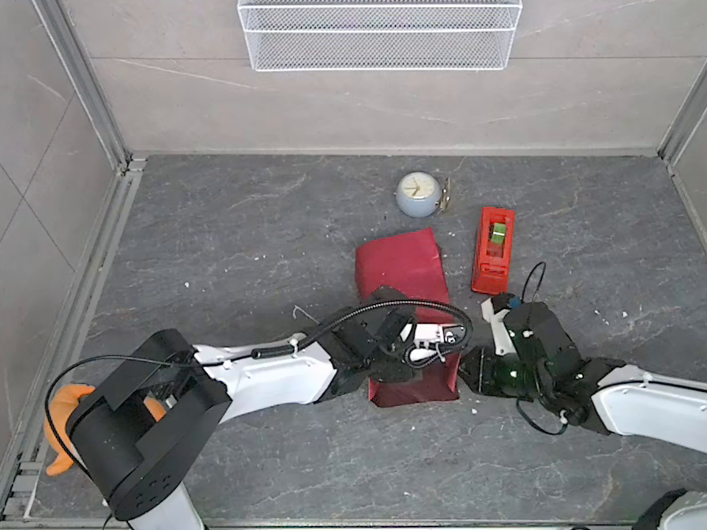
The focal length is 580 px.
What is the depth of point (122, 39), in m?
1.042
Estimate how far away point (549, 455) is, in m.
0.848
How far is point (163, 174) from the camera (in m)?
1.194
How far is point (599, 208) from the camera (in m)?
1.142
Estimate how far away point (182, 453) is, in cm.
46.5
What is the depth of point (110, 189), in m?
1.241
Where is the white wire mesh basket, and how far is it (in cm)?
(281, 27), 95.2 cm
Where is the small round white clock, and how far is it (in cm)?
(418, 193), 111.0 cm
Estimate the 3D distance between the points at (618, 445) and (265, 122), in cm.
86.3
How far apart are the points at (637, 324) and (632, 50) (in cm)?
50.0
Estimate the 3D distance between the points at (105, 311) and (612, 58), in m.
1.027
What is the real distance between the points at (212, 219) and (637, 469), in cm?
83.1
